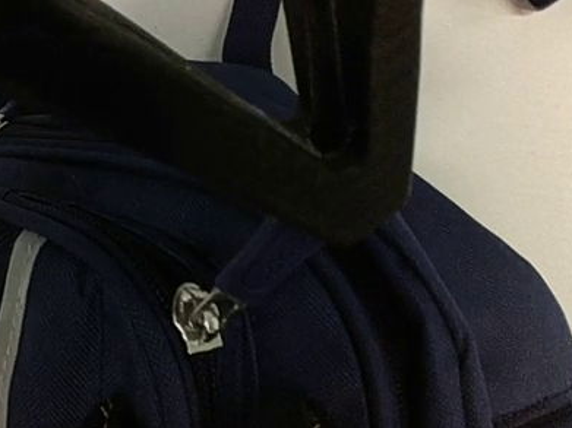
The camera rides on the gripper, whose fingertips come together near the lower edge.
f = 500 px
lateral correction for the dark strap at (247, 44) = right
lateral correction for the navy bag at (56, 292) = left
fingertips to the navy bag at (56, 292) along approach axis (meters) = 0.024
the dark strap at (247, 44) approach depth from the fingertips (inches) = 5.8
